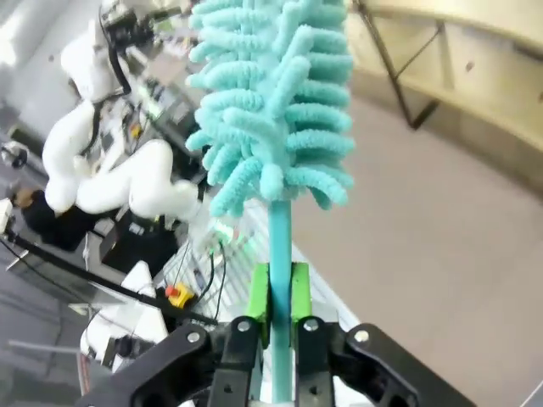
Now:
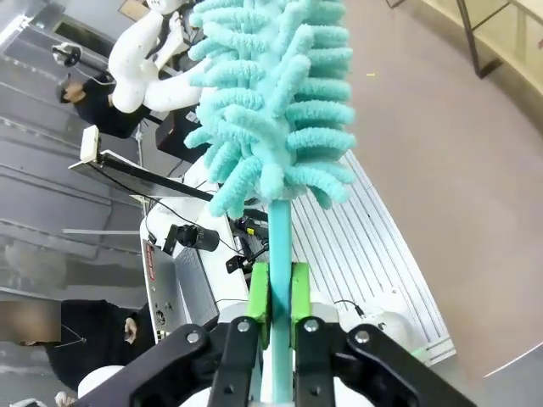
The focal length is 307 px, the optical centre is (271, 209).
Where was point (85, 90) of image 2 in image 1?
[33, 197]
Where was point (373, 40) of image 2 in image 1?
hidden
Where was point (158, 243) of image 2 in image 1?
[98, 357]
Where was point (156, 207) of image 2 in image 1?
[95, 318]
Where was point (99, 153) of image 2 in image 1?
[11, 229]
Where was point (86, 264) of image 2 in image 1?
[35, 380]
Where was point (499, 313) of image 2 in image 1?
[493, 366]
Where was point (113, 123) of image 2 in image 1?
[58, 235]
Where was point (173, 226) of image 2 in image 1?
[111, 339]
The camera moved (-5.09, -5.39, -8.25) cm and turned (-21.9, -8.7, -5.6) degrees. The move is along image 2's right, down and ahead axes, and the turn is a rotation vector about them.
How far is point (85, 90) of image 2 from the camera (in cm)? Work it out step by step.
Match in image 1: (33, 197)
Lens distortion: too large to triangulate
Depth ≈ 224.0 cm
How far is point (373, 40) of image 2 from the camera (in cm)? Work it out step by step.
Match in image 1: hidden, so can't triangulate
Depth ≈ 80.7 cm
